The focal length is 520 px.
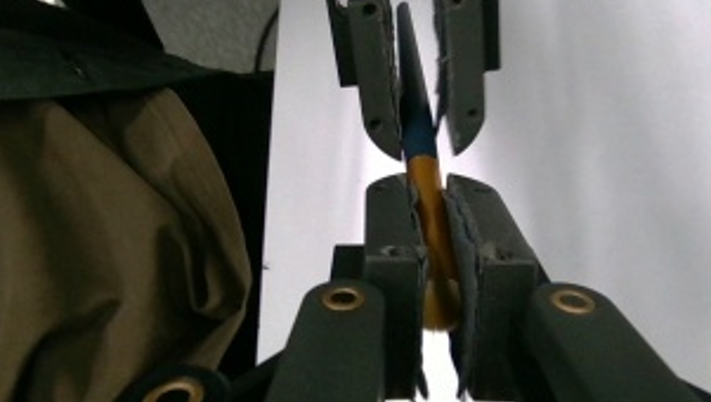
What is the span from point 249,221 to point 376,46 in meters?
0.26

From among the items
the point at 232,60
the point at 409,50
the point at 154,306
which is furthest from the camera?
the point at 232,60

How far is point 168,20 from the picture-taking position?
3.710 feet

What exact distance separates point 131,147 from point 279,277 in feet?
0.69

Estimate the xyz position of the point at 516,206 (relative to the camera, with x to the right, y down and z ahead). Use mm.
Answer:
(71, 3, 223)

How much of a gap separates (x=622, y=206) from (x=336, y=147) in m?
0.13

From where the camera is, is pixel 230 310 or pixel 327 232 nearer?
pixel 327 232

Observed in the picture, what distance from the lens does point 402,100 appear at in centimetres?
13.4

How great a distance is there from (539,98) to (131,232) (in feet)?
0.85

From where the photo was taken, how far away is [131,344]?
0.32m

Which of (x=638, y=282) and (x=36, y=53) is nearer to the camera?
(x=638, y=282)

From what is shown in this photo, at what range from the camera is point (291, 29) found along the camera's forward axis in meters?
0.28

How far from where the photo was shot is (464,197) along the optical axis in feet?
0.30

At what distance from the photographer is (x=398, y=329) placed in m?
0.08

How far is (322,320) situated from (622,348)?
3.6 centimetres

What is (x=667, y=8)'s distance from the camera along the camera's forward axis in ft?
0.79

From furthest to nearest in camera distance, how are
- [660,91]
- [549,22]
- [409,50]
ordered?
1. [549,22]
2. [660,91]
3. [409,50]

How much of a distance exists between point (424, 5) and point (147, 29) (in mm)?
326

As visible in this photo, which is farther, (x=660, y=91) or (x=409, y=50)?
(x=660, y=91)

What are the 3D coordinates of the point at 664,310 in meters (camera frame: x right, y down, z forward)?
(0.121, 0.043, 0.197)

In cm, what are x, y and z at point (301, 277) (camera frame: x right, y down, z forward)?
(-2.4, 3.4, 23.1)

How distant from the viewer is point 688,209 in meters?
0.21

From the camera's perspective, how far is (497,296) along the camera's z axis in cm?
7.4
